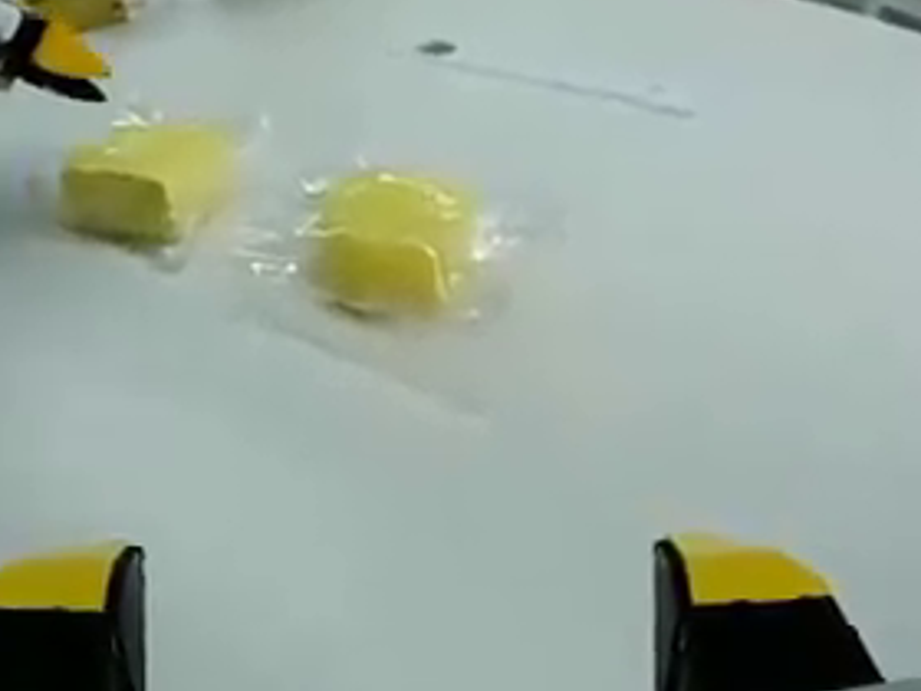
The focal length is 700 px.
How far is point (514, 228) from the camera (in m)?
0.389
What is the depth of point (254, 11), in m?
0.803
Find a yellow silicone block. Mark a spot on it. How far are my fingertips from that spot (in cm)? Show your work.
Where the fingertips would meet: pixel (448, 529), depth ~ 12.8 cm
Yellow silicone block: pixel (396, 231), depth ~ 32.0 cm
Forward = object depth - fingertip depth = 32.0 - 12.8 = 19.2 cm
Right of the fingertips ~ -0.9 cm
Down from the fingertips ~ -6.2 cm
Distance = sqrt(forward**2 + right**2 + down**2) = sqrt(19.2**2 + (-0.9)**2 + (-6.2)**2) = 20.2 cm
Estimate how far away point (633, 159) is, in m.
0.456
